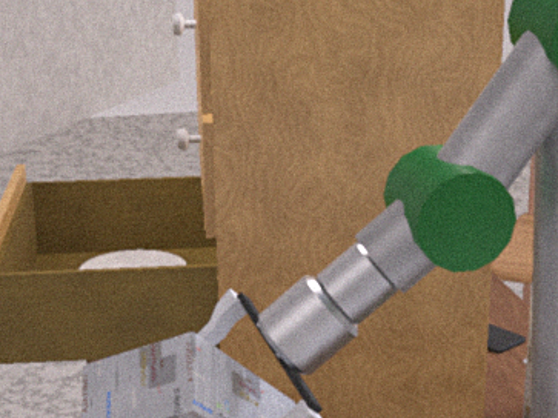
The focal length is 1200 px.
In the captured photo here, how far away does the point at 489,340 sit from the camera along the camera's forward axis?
177.5cm

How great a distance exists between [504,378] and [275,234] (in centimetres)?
49.5

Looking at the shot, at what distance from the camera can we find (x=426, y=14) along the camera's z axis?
129.4cm

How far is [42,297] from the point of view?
1.365 m

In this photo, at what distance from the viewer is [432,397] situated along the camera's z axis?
1434 mm

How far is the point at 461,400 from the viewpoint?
1439 millimetres

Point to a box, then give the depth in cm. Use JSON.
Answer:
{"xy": [185, 417], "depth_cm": 87.5}

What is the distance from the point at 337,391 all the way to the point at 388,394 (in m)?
0.062

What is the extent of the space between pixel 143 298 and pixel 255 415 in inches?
17.72

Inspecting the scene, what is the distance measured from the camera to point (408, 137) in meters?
1.333

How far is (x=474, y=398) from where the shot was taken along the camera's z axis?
1.439 metres

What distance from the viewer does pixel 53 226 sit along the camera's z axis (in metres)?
1.725

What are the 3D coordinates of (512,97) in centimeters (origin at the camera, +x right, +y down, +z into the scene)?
(17.6, -8.4, 90.8)

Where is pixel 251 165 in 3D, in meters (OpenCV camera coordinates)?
(-0.031, -0.048, 1.328)
